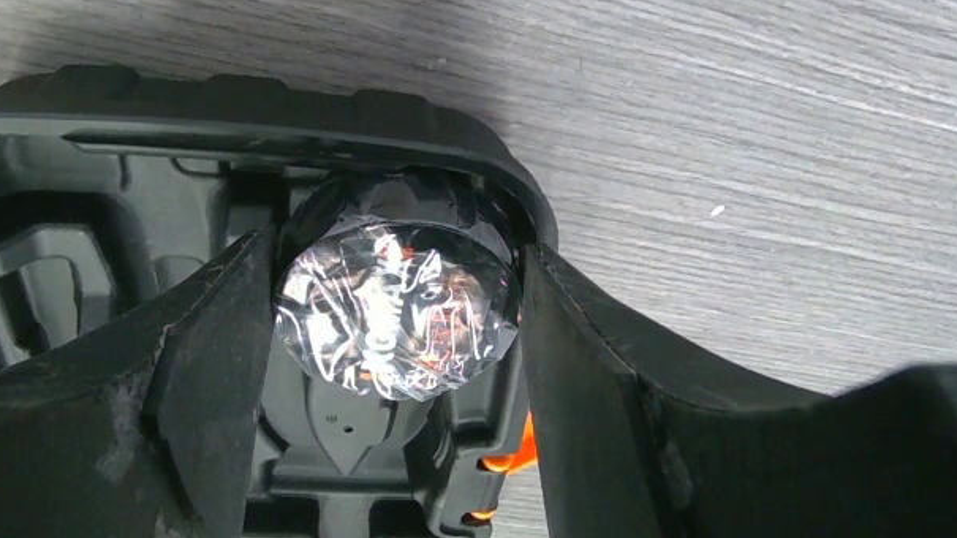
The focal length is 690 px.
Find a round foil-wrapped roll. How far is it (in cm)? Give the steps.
Location: (400, 285)
Edges: (397, 176), (397, 399)
Span in the image = 399 - 176 = 223 px
True span ≈ 4.8 cm
Distance = focal length × true span / span in the image = 690 × 4.8 / 223 = 14.9 cm
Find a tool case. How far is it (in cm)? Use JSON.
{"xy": [60, 198], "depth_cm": 16.5}
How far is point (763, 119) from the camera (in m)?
0.176
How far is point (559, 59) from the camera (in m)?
0.163
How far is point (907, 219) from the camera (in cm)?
19.9
